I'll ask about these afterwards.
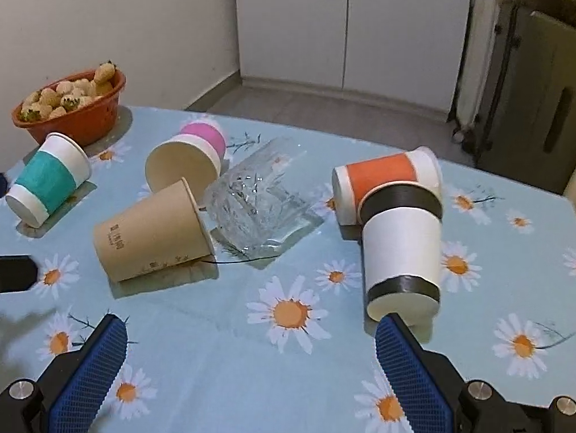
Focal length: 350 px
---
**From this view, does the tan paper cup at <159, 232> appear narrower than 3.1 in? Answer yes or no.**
yes

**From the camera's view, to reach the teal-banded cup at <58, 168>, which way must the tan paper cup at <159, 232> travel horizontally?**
left

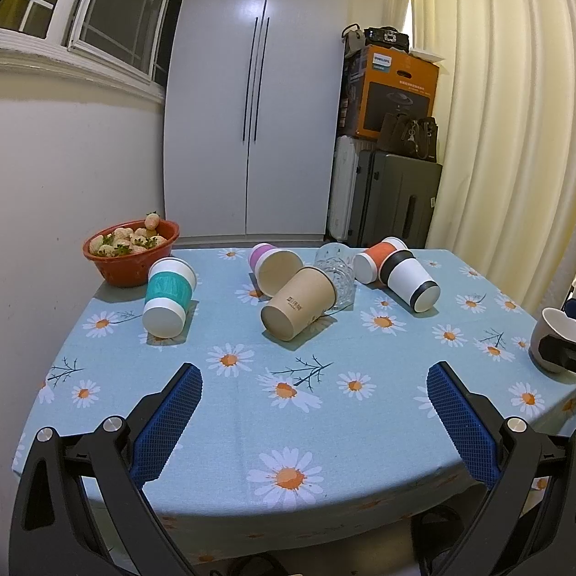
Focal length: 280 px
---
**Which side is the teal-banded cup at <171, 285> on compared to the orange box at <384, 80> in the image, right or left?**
left

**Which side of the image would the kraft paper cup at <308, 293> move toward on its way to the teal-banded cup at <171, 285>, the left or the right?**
left

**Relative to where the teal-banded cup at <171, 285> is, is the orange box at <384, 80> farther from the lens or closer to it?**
farther

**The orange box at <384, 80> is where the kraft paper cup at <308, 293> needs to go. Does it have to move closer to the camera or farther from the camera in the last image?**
farther

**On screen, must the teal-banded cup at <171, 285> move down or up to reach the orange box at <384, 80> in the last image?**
up

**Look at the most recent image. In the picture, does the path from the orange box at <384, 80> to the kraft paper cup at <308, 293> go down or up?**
down

